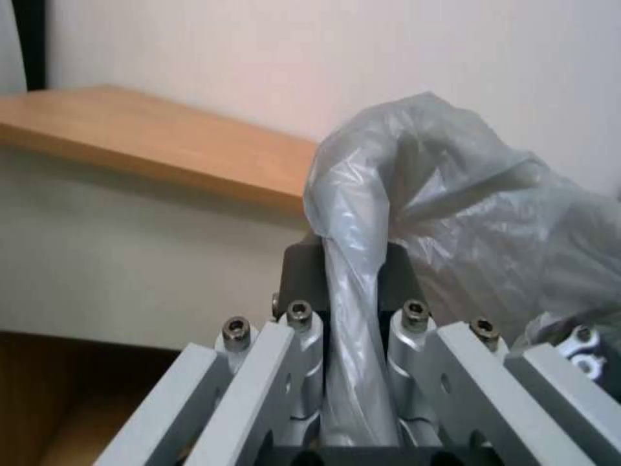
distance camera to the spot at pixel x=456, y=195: 13 cm
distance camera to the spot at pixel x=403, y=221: 14 cm
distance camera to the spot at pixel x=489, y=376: 7 cm
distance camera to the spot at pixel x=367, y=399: 9 cm
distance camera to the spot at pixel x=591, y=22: 64 cm
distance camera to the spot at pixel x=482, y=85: 64 cm
